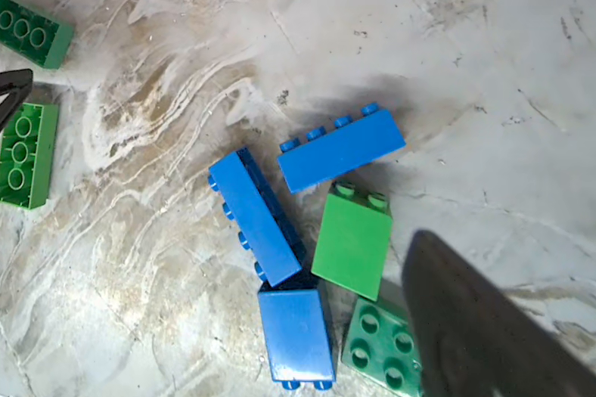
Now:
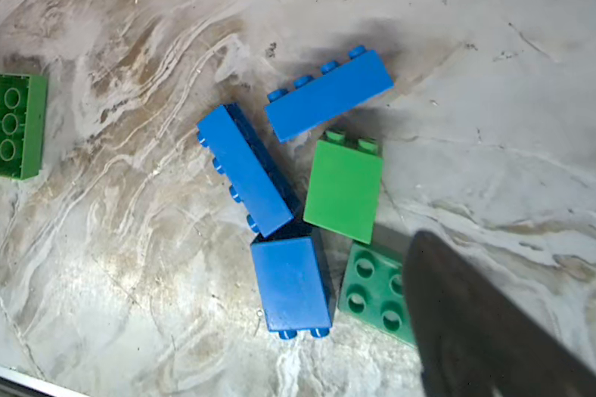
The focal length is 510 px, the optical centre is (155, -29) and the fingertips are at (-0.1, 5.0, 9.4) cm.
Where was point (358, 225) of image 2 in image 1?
[365, 281]
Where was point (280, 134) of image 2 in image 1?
[291, 184]
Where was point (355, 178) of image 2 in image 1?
[363, 233]
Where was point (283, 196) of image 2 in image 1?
[291, 245]
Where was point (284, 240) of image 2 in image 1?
[291, 290]
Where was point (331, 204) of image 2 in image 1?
[339, 258]
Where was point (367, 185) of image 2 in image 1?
[375, 242]
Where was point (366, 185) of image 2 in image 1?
[374, 242]
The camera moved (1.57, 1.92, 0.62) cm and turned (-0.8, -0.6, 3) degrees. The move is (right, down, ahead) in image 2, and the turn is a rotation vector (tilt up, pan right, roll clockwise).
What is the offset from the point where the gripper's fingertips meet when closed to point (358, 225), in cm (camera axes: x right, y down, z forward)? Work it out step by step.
Same point in image 1: (365, 281)
Lens distortion: small, but non-square pixels can throw off triangulation
Depth ≈ 24.5 cm
Right of the camera ≈ 9.8 cm
Down from the camera ≈ 11.5 cm
From the fingertips = (right, down, depth) - fingertips = (9.8, 11.5, 24.5) - (-0.1, 5.0, 9.4) = (9.9, 6.5, 15.1) cm
If I closed now, would that point be between the fingertips? no
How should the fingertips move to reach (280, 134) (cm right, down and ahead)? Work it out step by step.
Same point in image 1: (291, 184)
Lens distortion: small, but non-square pixels can throw off triangulation
Depth ≈ 26.6 cm
Right of the camera ≈ 6.6 cm
Down from the camera ≈ 8.0 cm
From the fingertips = (right, down, depth) - fingertips = (6.6, 8.0, 26.6) - (-0.1, 5.0, 9.4) = (6.7, 3.0, 17.2) cm
If I closed now, would that point be between the fingertips? no
